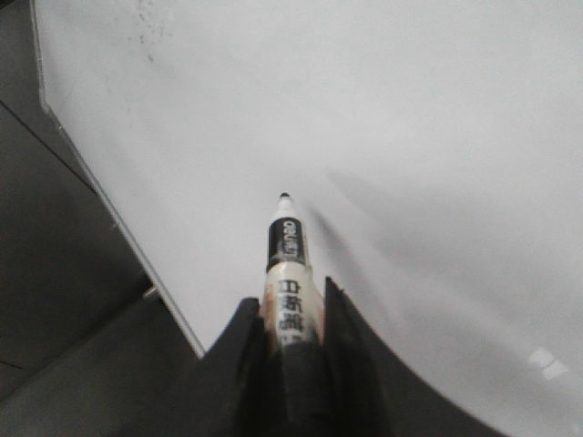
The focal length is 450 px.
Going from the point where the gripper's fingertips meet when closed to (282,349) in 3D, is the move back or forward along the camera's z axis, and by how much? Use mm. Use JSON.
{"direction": "back", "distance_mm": 30}

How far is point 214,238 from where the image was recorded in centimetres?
34.6

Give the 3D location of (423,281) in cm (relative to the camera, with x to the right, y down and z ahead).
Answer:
(5.8, 3.2, 19.5)

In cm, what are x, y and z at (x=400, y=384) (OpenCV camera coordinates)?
(1.8, 2.9, 7.4)

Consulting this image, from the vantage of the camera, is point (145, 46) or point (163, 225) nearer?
point (145, 46)

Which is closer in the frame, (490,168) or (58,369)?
(490,168)

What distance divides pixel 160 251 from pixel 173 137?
0.139 m

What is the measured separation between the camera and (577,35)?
0.130m

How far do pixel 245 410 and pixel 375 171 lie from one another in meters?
0.147

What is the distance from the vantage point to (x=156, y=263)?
0.469 meters

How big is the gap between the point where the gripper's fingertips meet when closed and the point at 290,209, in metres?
0.070

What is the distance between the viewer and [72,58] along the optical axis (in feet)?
1.728

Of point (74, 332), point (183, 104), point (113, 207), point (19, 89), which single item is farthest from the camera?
point (74, 332)

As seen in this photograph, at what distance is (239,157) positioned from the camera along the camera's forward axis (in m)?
0.289

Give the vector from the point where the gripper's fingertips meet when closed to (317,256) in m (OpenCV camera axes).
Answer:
(0.013, -0.005, 0.132)

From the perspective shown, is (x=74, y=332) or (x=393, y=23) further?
(x=74, y=332)

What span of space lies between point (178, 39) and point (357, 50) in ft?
0.550

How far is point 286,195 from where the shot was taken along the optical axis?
196 millimetres

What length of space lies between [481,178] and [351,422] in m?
0.124

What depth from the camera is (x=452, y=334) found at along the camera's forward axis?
0.190 metres

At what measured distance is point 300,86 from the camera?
0.744 feet

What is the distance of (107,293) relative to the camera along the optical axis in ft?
3.872

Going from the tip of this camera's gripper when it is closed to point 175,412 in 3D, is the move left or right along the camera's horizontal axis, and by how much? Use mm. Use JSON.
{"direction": "left", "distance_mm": 20}

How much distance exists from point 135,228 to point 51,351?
87.0cm

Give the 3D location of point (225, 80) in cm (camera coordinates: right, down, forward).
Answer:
(-3.9, -7.9, 27.9)

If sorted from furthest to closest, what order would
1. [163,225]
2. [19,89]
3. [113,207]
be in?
1. [19,89]
2. [113,207]
3. [163,225]
